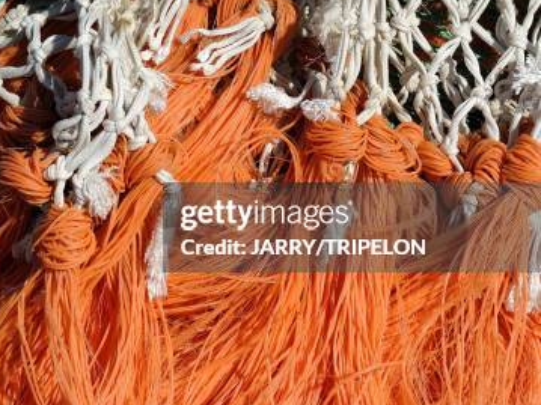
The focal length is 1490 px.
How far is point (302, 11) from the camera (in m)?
1.439
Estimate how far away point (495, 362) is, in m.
1.358
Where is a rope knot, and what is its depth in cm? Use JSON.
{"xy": [65, 240], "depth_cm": 130.7}
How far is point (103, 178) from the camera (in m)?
1.331
